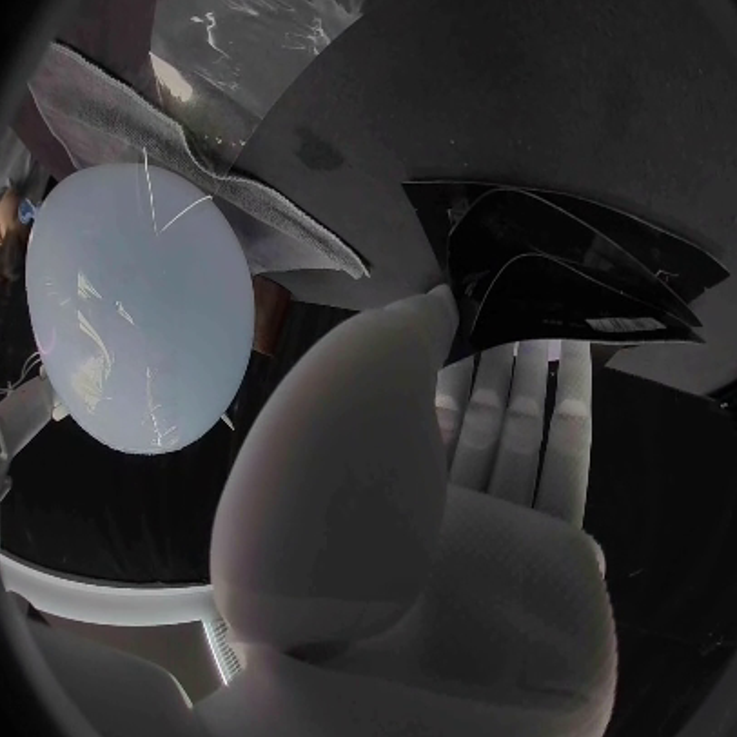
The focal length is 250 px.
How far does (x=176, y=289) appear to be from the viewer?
0.395 feet

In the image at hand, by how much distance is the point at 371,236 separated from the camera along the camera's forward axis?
15.2 cm

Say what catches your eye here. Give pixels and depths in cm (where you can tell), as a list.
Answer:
- towel [226,180]: 12.2 cm
- pale blue balloon [135,314]
- black packet [572,267]

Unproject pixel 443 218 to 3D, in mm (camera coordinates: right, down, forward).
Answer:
(33, -54, 100)

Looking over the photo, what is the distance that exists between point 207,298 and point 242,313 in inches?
1.46

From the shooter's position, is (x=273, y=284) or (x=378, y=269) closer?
(x=378, y=269)

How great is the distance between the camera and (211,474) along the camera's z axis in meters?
1.300

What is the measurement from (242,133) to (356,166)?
0.057m

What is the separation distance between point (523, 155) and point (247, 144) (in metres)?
0.126

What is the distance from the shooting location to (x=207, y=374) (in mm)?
153

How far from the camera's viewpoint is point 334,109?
2.77 inches

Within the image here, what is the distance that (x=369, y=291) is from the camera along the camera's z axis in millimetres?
265

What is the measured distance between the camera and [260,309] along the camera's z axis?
1.353 ft

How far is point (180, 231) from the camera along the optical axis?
0.120 meters

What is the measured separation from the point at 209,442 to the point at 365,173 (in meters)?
1.581

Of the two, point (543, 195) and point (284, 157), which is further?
point (284, 157)

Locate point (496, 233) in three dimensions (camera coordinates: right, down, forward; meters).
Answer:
(0.053, -0.046, 0.089)

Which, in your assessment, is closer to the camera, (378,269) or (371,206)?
(371,206)
